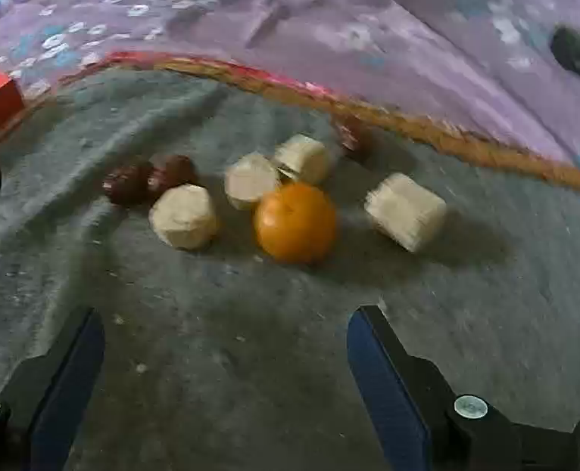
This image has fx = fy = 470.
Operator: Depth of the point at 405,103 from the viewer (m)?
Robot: Estimated at 0.269 m.
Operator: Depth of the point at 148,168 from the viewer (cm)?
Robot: It's roughly 22.5 cm from the lens.
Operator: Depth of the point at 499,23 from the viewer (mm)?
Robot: Looks like 361 mm.
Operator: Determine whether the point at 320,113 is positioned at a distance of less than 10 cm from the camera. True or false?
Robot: False
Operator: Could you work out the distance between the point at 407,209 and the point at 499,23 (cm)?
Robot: Looks like 28.2 cm.
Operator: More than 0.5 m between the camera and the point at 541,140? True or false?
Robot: False
